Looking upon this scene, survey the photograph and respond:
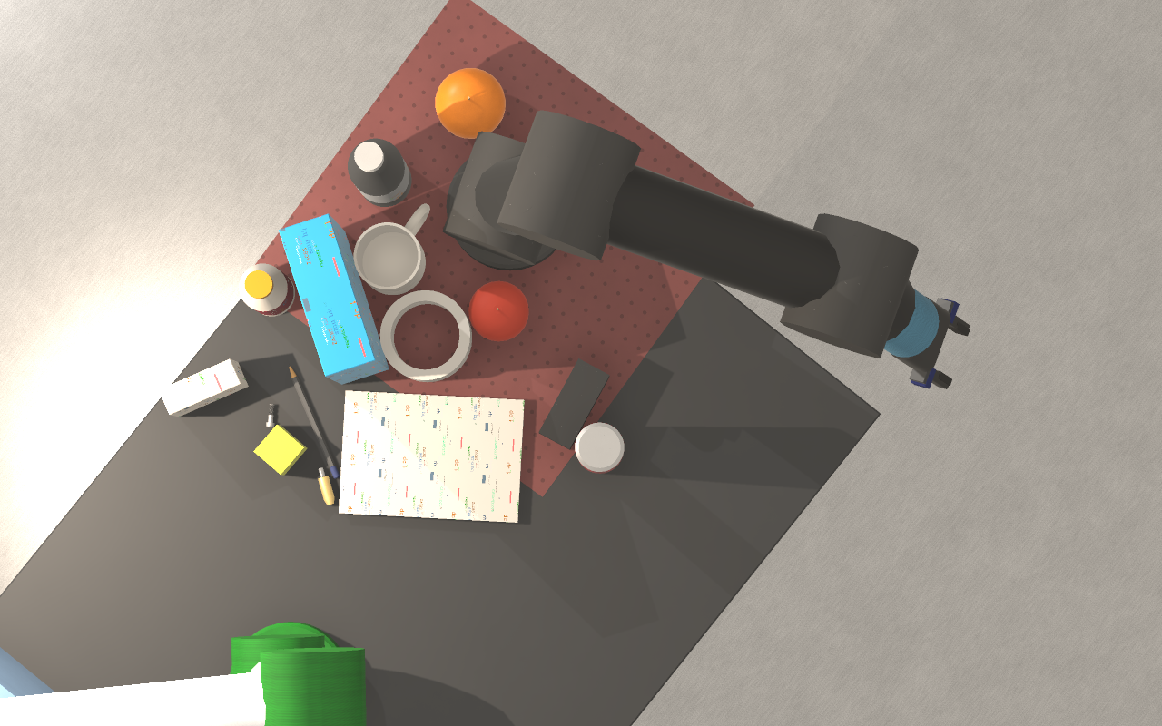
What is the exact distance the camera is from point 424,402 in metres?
3.32

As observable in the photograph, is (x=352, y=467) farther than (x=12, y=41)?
No

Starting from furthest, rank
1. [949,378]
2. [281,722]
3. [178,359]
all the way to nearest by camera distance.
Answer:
[178,359] > [949,378] > [281,722]

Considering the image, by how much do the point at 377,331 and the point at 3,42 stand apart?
1204 mm

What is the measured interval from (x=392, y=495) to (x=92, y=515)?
1.107ft

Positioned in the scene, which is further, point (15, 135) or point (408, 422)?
point (15, 135)

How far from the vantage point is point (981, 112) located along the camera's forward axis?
4.27 metres

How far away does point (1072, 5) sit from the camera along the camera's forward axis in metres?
4.28

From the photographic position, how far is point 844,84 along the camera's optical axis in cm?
427.6

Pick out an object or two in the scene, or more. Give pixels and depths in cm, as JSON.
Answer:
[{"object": "bottle", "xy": [267, 289], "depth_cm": 320.9}, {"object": "mug", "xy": [392, 255], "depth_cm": 333.9}]

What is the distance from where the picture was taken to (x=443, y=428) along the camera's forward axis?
10.900 feet

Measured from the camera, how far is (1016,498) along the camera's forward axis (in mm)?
4244

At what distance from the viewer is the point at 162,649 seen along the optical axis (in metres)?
3.32

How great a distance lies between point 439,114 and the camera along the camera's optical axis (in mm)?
3299

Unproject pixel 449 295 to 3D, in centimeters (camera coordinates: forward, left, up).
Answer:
(334.0, 14.7, 7.6)

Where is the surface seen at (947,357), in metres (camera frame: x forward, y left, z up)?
(4.255, -0.522, 0.008)

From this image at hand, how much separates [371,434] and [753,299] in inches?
42.02

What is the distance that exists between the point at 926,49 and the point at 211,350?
137.7 centimetres
